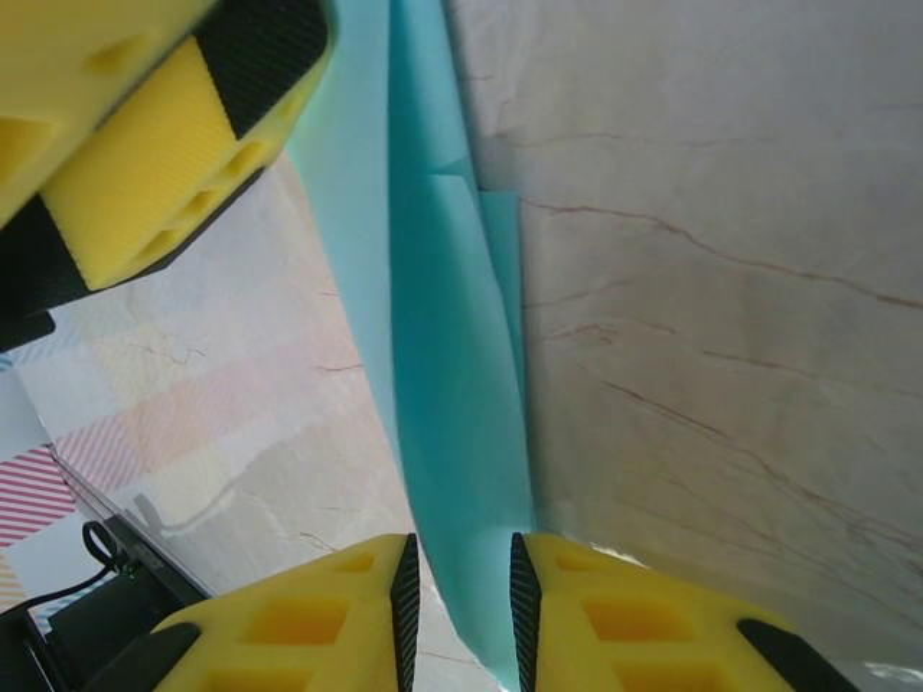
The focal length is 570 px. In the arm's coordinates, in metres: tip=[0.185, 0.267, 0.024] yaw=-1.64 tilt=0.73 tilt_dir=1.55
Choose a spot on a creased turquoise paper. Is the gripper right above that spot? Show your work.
Creased turquoise paper: at (380, 144)
Spot straight below the gripper: (506, 522)
Error right in the picture ≈ -0.026 m
Error up in the picture ≈ 0.061 m
Picture right, in the arm's axes = (cos(yaw), sin(yaw)) = (cos(-1.64), sin(-1.64)) = (-0.069, -0.998)
Picture up, in the arm's axes = (-sin(yaw), cos(yaw)) = (0.998, -0.069)
Move = error right × picture right + error up × picture up = -0.026 × (-0.069, -0.998) + 0.061 × (0.998, -0.069) = (0.063, 0.022) m
Target = tip + move = (0.185, 0.267) + (0.063, 0.022) = (0.248, 0.289) m
Distance to move = √(0.063² + 0.022²) = 0.067 m
Lined up (within 0.02 m)? 0.067 ≥ 0.02, so no
